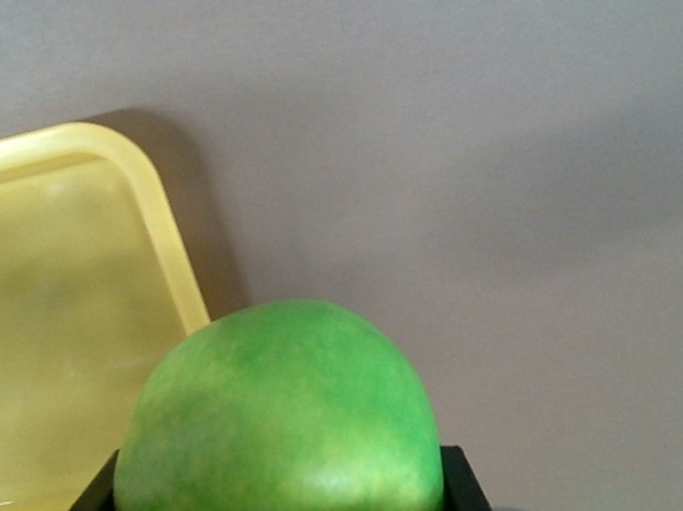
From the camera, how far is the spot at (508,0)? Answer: The spot at (508,0) sits 27.6 centimeters from the camera.
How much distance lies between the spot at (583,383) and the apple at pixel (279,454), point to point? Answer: The real-world distance between the spot at (583,383) and the apple at pixel (279,454) is approximately 31.0 centimeters.
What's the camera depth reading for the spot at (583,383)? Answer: The distance between the lens and the spot at (583,383) is 36.7 centimeters.
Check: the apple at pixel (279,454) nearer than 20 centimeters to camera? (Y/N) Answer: Y
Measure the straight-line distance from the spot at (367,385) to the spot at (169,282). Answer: The spot at (367,385) and the spot at (169,282) sit about 19.3 centimeters from each other.
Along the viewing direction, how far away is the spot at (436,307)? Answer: The spot at (436,307) appears at a camera distance of 34.1 centimeters.
